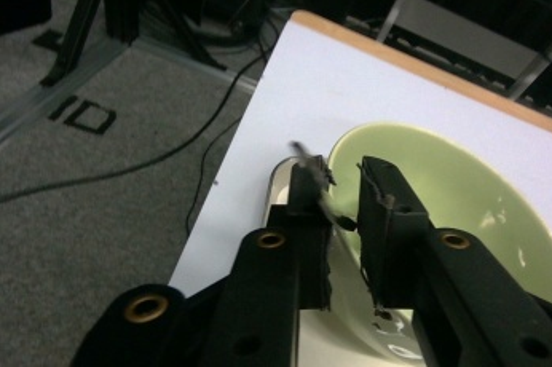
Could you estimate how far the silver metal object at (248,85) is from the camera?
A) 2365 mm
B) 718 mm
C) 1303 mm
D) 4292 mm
C
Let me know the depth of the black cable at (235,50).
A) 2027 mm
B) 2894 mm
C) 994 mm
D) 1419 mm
D
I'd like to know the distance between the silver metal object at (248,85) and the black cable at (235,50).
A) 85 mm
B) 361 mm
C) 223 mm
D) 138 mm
C
